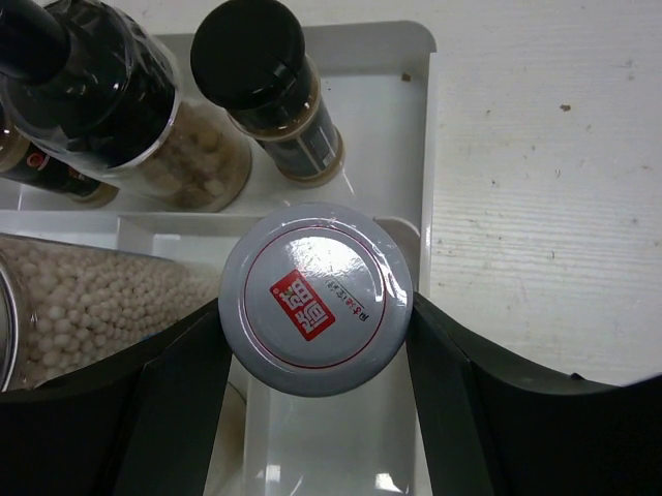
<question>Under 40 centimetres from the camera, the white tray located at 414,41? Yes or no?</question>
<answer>yes</answer>
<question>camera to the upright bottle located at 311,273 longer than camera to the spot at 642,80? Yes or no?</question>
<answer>no</answer>
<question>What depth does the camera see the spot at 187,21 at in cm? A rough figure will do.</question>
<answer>27 centimetres or so.</answer>
